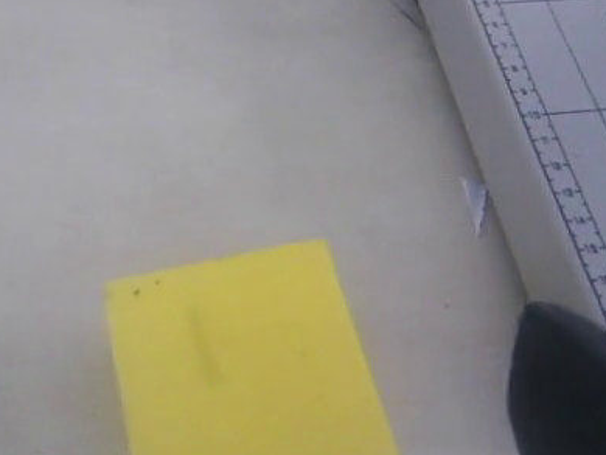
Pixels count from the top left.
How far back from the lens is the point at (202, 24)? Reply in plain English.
0.31 metres from the camera.
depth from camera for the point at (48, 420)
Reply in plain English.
Approximately 0.22 metres.
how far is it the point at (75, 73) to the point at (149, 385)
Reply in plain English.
Close to 0.15 metres.
